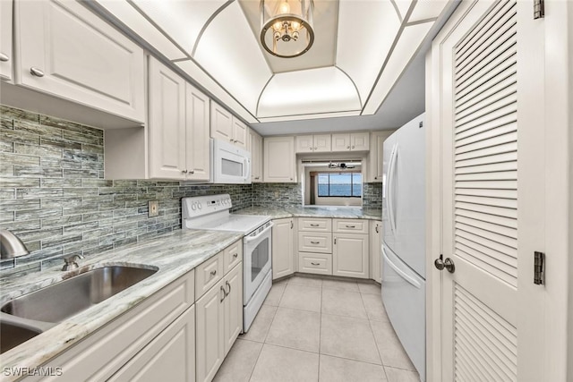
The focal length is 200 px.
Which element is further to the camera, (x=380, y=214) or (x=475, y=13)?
(x=380, y=214)

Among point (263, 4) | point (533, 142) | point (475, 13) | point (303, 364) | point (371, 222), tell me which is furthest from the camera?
point (371, 222)

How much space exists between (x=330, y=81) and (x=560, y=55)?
1823mm

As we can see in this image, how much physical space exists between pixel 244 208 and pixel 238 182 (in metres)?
1.10

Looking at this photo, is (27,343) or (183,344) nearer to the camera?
(27,343)

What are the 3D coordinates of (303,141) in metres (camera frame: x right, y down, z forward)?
(0.26, -0.77, 3.20)

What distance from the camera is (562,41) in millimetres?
553

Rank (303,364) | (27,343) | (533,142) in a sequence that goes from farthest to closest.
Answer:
(303,364)
(533,142)
(27,343)

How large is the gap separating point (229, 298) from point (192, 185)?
1.18 metres

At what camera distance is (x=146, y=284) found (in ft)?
2.79

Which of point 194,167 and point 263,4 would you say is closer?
point 263,4

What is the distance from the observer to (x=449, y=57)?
1.06 metres

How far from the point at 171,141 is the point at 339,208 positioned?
2644 mm

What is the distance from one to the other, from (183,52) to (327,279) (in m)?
2.89

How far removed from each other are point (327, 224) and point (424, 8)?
223 cm

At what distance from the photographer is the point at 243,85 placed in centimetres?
208

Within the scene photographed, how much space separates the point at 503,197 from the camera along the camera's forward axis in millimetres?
770

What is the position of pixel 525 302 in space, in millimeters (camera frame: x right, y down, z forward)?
(789, 370, 675)

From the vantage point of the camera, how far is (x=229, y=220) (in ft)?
7.86

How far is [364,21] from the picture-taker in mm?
1420

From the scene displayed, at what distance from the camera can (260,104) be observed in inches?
95.7

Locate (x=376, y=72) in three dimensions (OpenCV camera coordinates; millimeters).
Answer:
(768, -1009, 1744)

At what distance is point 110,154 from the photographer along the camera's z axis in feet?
4.15
